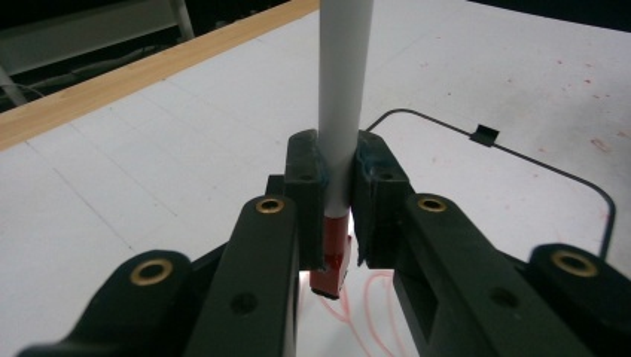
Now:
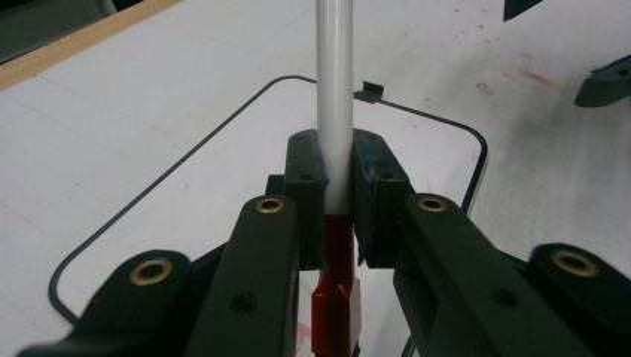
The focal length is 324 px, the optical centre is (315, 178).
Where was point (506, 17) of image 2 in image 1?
moved
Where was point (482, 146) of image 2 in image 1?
[610, 205]
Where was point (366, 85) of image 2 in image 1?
[480, 128]
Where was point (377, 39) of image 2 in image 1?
[481, 82]
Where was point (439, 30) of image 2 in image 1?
[544, 80]
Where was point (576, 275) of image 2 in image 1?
on the gripper
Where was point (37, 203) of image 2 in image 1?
[181, 199]
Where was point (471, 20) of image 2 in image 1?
[575, 73]
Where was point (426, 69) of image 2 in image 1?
[536, 118]
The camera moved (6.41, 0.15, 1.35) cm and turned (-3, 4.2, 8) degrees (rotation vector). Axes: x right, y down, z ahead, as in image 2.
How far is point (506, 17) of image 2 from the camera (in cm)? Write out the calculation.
Match in image 1: it moved, so can't triangulate
Depth ≈ 18.3 cm
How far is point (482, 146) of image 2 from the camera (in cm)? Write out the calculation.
Match in image 1: (610, 205)
Lens distortion: small
Corrected for the turn = (610, 205) rotated by (3, -4.2, -8) degrees = (569, 150)
Parallax in x = 569 - 482 = 87 px
Pixels from centre = 569 - 315 = 254 px
Depth = (focal length × move right - pixels from centre × move ahead) / parallax = (324 × 6.41 - 254 × 1.35) / 87 = (2076.84 - 342.9) / 87 = 1733.94 / 87 = 19.9 cm
